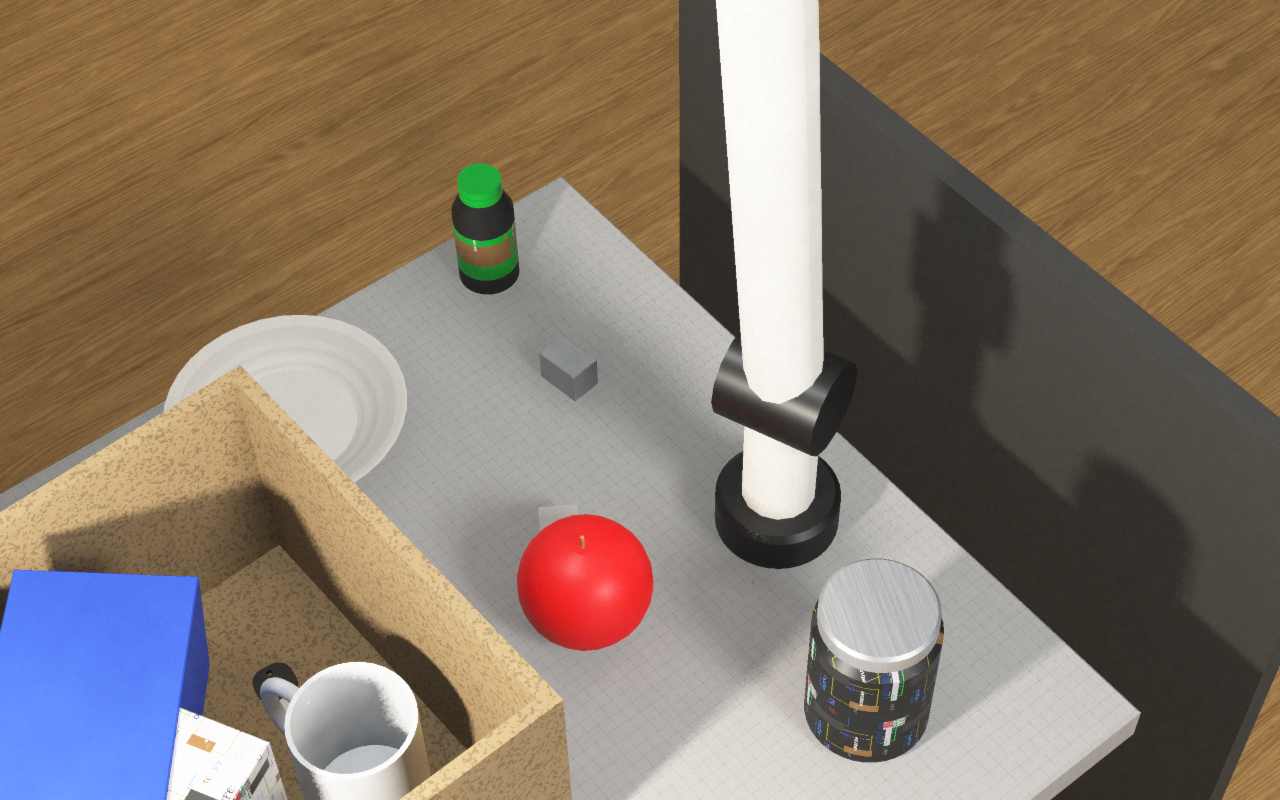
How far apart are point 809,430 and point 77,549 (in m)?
0.432

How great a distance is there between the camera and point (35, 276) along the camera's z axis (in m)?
2.338

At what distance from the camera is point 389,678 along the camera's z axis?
1175 millimetres

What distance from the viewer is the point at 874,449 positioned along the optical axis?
1.638 m

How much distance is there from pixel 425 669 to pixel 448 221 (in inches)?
47.89

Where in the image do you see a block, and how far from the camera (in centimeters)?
[568,368], 140.1 centimeters

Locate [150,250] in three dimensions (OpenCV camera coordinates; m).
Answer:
(-0.557, -0.170, 2.359)

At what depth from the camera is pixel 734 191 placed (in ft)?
3.495

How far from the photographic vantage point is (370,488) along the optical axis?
137.4 cm

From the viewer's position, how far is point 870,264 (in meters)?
1.497

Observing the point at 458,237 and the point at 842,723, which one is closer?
the point at 842,723

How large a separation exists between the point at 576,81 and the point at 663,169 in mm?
184

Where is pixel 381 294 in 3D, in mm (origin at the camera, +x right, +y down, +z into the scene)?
(-185, -75, 1480)

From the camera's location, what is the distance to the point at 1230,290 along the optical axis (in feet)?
7.531

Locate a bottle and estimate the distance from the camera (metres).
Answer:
[484,231], 1.427 metres

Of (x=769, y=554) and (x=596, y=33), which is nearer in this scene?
(x=769, y=554)

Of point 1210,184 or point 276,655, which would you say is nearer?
point 276,655

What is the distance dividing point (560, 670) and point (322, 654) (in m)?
0.149

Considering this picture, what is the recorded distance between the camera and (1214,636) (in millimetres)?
1380
